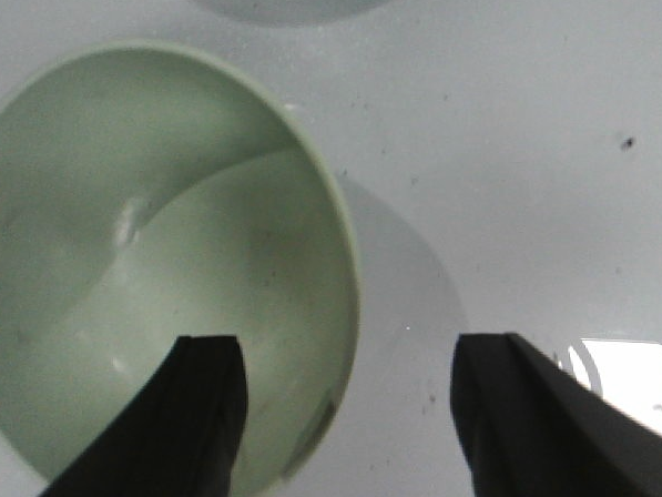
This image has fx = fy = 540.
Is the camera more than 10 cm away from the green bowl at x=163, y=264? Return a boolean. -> True
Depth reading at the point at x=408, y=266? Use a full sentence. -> The point at x=408, y=266 is at a depth of 19.4 cm.
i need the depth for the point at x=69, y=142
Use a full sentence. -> The range from the camera to the point at x=69, y=142 is 18.4 cm.
